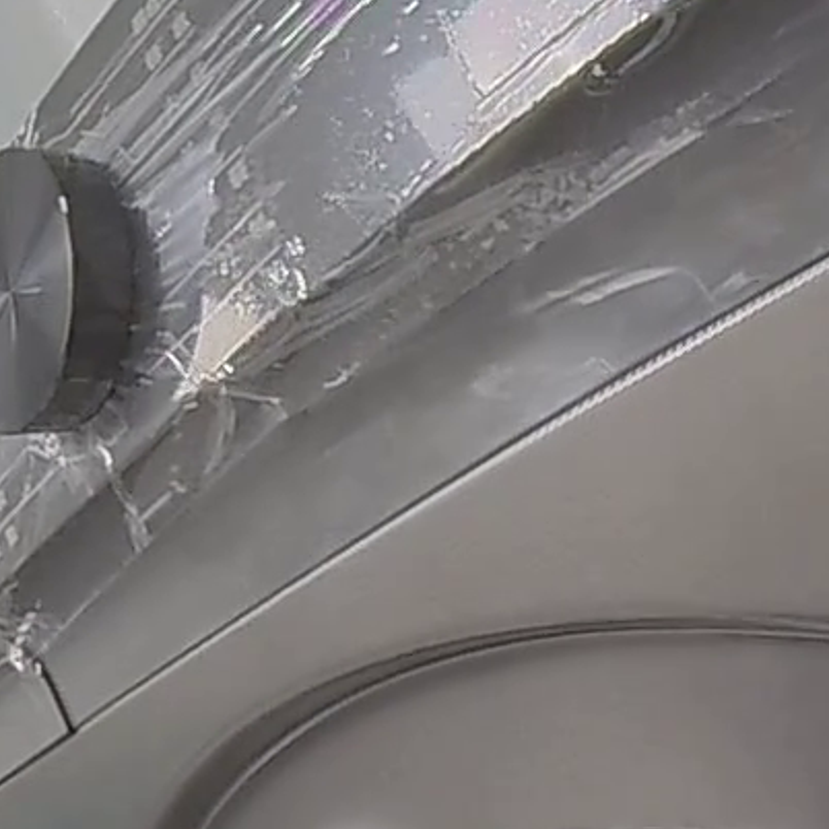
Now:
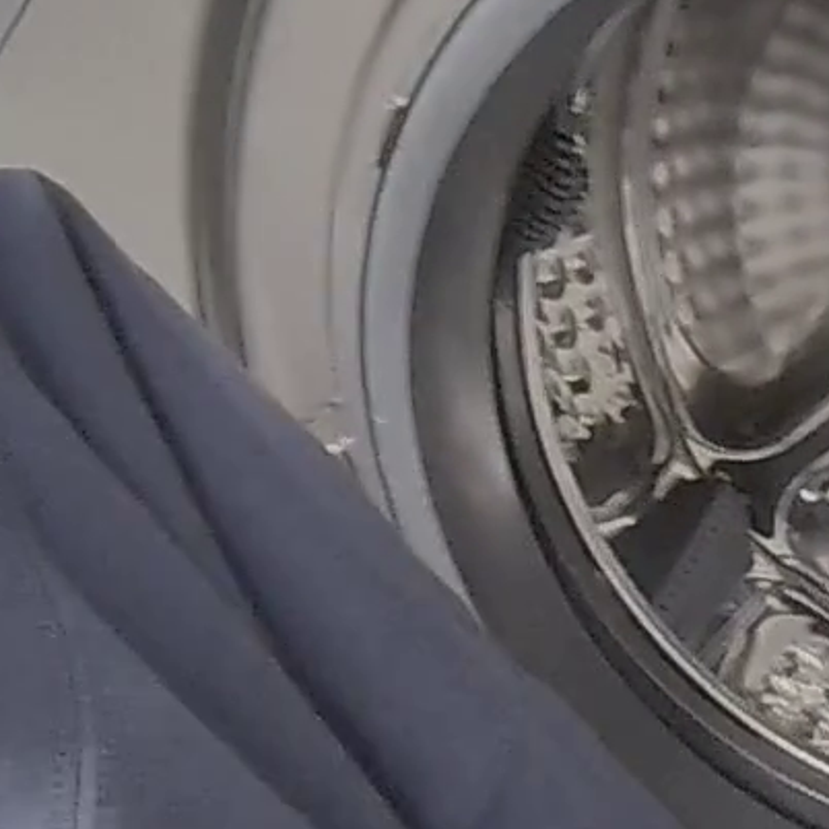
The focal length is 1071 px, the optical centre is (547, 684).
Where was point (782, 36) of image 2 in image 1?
hidden
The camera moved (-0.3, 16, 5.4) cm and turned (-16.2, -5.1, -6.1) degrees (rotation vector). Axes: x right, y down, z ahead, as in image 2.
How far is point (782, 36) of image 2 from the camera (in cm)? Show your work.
In image 1: hidden, so can't triangulate
Estimated depth ≈ 47.7 cm
